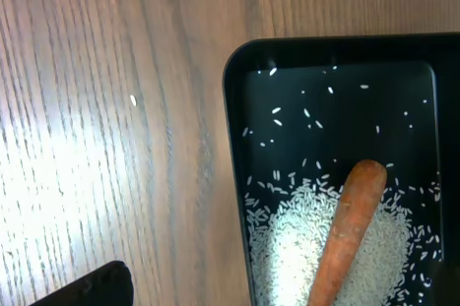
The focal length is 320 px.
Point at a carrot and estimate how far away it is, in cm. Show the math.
Pixel: (365, 183)
Edge pixels: (328, 238), (356, 249)
Span in the image = √((356 - 328)² + (249 - 238)²) = 30 px
Actual span ≈ 2.1 cm
Distance = focal length · actual span / span in the image = 320 · 2.1 / 30 = 22.4 cm
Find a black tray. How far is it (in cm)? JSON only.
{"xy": [422, 71], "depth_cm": 25.6}
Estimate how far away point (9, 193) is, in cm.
19.7
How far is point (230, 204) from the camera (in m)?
0.232
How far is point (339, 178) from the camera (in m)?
0.246
